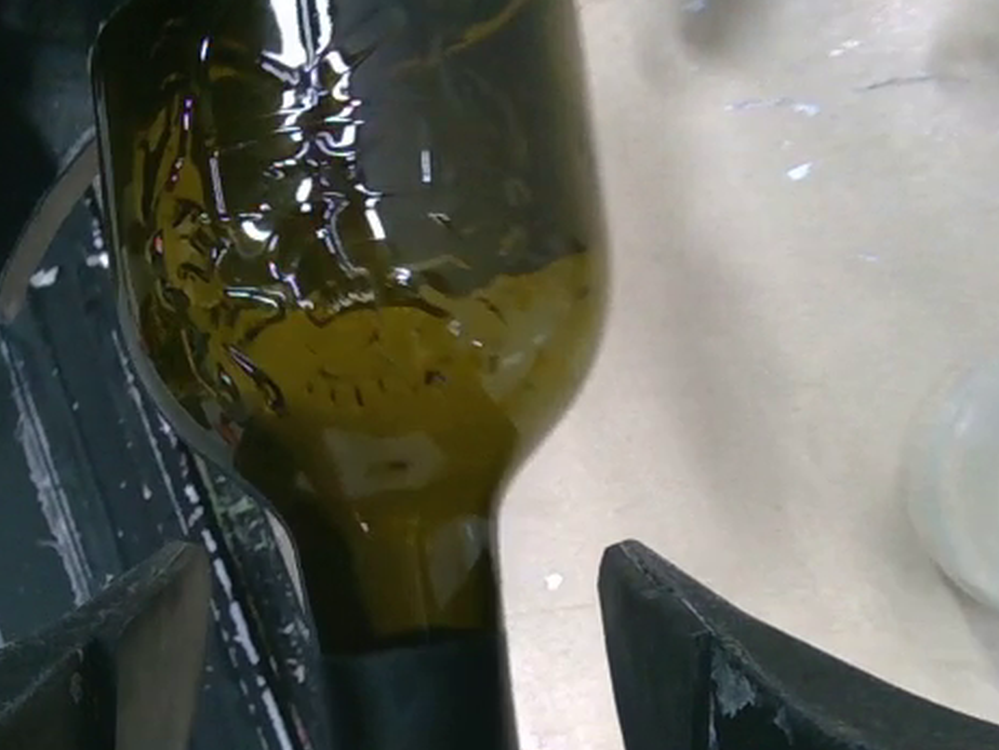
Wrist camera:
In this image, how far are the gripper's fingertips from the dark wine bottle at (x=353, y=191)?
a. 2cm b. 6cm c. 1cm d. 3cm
b. 6cm
